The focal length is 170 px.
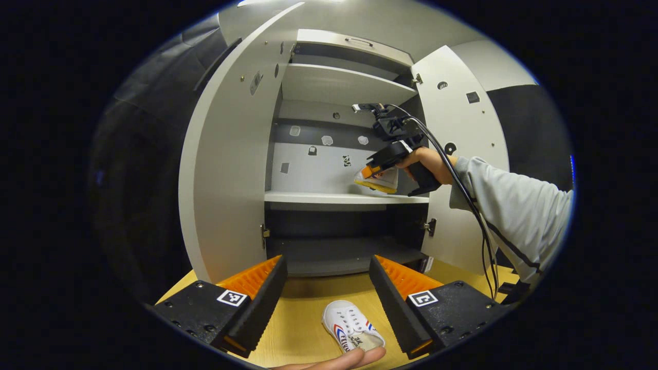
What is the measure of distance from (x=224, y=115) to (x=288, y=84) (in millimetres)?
503

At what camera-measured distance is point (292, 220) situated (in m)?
0.56

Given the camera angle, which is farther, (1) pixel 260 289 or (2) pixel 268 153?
(2) pixel 268 153

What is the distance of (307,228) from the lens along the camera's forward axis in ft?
1.89

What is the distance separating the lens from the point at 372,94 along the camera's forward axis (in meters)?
0.53

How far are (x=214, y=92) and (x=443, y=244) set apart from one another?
51.2 cm

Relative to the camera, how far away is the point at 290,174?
59.5 centimetres

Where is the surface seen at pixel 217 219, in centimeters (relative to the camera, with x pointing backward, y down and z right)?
(-10.8, 2.9, -9.3)

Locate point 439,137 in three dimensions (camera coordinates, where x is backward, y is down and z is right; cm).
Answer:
(-37.5, -16.1, 29.9)

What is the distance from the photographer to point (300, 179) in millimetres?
604

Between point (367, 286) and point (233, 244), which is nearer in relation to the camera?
point (233, 244)

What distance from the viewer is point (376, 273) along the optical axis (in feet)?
0.40

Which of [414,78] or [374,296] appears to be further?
[414,78]

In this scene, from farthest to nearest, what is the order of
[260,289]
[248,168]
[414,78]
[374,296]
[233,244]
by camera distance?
[414,78]
[374,296]
[248,168]
[233,244]
[260,289]

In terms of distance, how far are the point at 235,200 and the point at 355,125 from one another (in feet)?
2.01

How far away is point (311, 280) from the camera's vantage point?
17.07 inches

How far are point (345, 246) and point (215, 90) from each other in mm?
513

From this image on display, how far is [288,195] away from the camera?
0.34 m

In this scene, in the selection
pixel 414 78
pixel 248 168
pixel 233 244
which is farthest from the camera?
pixel 414 78

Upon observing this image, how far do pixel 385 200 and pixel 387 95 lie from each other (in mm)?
460

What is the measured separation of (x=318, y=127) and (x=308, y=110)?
96 mm

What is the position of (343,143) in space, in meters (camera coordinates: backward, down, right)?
(-0.635, -0.201, 0.042)

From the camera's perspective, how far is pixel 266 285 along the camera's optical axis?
8.6 cm
